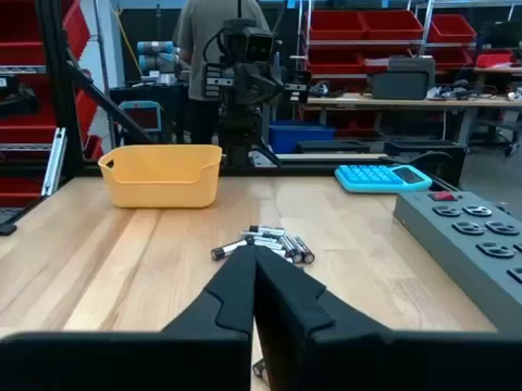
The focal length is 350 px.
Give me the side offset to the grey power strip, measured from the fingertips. 27.5 centimetres to the right.
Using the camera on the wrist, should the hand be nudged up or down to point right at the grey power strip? Down.
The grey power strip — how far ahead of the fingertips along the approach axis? 21.3 centimetres.
